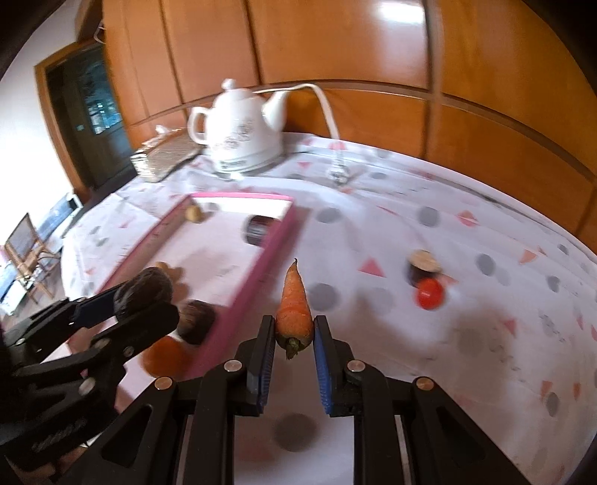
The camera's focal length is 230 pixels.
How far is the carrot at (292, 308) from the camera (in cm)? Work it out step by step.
Real size ≈ 1.7 cm
Endpoints: (277, 312), (308, 305)
Apparent size = √((308 - 277)² + (312 - 305)²) = 32 px
Distance from the camera = focal length × real size / apparent size = 230 × 1.7 / 32 = 12.2 cm
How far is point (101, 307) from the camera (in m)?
0.11
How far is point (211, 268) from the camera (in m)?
0.25
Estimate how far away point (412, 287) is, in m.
0.21
